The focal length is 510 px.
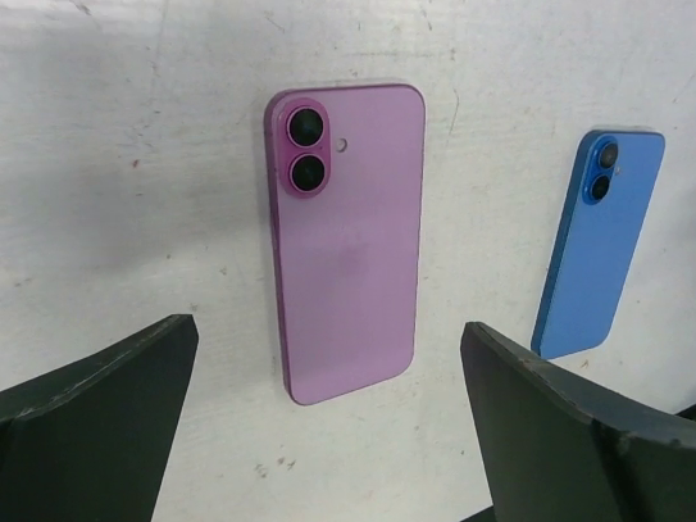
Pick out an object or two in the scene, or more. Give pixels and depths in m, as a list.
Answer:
- purple phone [346, 241]: 0.231 m
- blue phone [597, 241]: 0.309 m

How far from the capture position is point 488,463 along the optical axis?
123 mm

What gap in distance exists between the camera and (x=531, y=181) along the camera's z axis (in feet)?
0.90

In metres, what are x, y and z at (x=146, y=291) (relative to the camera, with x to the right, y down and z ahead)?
(-0.079, 0.012, 0.195)

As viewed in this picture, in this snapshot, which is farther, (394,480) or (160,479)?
(394,480)

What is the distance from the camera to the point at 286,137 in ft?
0.63

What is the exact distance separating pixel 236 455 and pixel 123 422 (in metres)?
0.15

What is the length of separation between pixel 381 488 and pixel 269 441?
94mm

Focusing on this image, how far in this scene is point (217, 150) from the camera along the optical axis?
0.19 metres

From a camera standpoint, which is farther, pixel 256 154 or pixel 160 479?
pixel 256 154

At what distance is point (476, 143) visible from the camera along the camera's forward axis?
247 mm

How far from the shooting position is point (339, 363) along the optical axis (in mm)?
248

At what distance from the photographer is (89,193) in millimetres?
174

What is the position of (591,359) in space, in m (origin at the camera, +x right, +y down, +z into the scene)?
(0.179, 0.072, 0.367)

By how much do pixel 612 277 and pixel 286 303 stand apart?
22.6cm

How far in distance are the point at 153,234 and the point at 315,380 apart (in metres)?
0.10

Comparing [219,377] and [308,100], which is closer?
[308,100]

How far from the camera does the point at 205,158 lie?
189 mm
